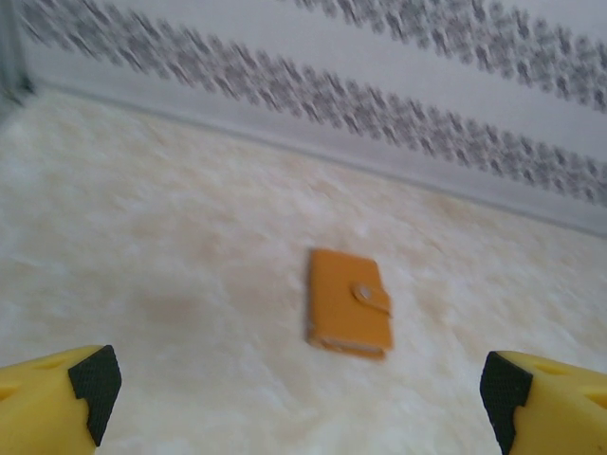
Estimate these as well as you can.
Could you figure out which of point (318, 82) and the card holder at (348, 314) is farther away?
Point (318, 82).
Estimate how far from the lens point (71, 147) is. A rough figure will do.
408mm.
What's the z-distance of point (228, 186) from the camera? A rough figure will do.
438mm.
